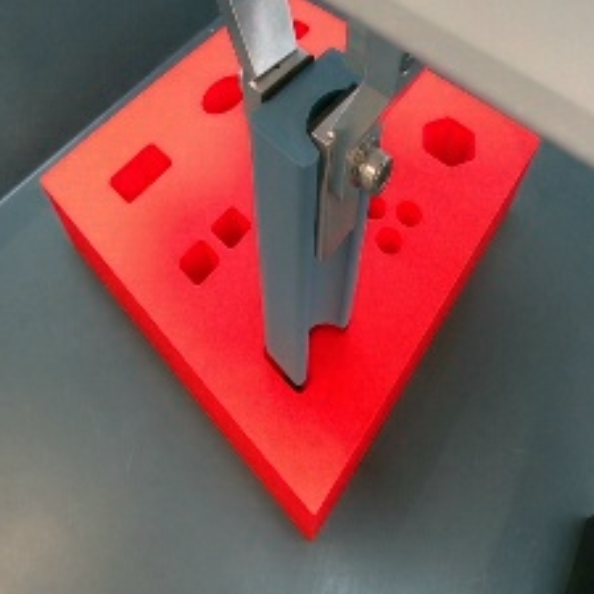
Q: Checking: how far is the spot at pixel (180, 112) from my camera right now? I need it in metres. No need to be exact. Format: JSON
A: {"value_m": 0.28}
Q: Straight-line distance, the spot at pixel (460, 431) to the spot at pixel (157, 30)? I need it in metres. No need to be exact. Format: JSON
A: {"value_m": 0.35}
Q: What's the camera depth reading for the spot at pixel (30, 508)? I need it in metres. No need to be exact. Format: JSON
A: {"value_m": 0.22}
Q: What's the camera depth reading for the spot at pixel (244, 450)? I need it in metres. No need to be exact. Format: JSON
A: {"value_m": 0.21}
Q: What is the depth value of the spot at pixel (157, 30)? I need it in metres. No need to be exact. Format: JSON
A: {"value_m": 0.37}
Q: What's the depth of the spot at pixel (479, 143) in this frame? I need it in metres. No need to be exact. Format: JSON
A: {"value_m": 0.26}
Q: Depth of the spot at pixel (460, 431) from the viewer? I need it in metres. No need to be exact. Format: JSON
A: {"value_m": 0.23}
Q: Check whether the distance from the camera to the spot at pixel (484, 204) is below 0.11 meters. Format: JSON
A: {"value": false}
